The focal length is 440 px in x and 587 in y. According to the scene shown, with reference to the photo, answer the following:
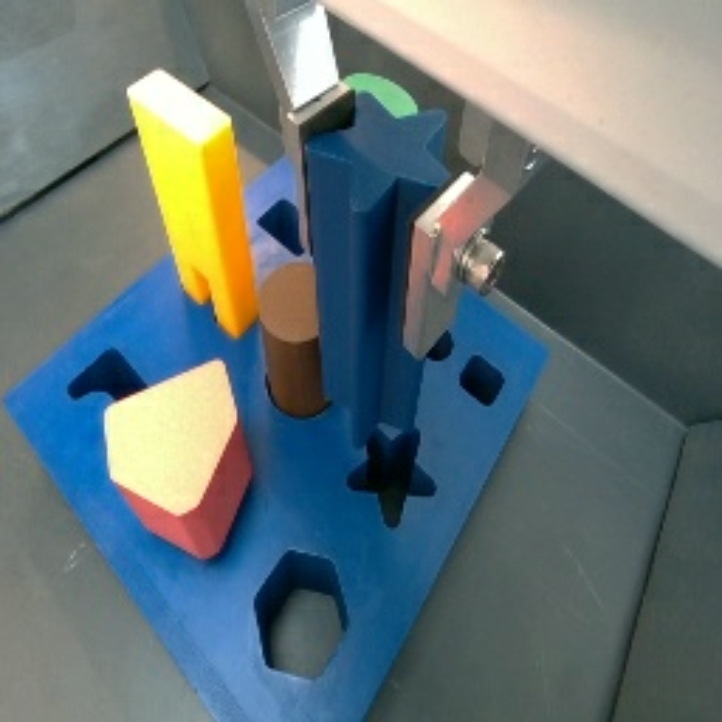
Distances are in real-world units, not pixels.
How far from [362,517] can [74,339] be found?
0.628ft

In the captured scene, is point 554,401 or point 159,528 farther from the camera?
point 554,401

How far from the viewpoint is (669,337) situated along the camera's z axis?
292 mm

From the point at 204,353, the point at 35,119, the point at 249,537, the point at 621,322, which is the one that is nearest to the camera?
the point at 249,537

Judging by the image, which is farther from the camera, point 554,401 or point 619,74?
point 554,401

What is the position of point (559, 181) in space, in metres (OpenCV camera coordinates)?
(0.141, -0.091, 0.297)

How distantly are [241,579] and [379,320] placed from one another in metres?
0.121

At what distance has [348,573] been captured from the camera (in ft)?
0.685

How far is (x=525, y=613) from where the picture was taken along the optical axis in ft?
0.820

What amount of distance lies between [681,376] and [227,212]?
304mm

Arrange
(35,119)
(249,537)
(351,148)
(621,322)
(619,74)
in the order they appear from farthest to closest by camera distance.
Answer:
(35,119) > (621,322) > (249,537) > (351,148) > (619,74)

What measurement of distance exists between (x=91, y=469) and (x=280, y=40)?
19.2 centimetres

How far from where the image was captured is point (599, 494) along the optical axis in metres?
0.284

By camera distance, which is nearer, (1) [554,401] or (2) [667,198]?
(2) [667,198]

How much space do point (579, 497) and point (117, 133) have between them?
1.539 feet

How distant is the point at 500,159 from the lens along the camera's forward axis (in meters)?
0.093

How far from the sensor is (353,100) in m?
0.136

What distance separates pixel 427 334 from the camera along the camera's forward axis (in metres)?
0.127

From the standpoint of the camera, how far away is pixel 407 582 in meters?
0.208

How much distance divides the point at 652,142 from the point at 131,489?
0.180 meters

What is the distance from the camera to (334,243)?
0.137 metres

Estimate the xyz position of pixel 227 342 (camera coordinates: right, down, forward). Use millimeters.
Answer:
(-77, -8, 268)

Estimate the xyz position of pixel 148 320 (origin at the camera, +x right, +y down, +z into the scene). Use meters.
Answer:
(-0.128, -0.019, 0.274)
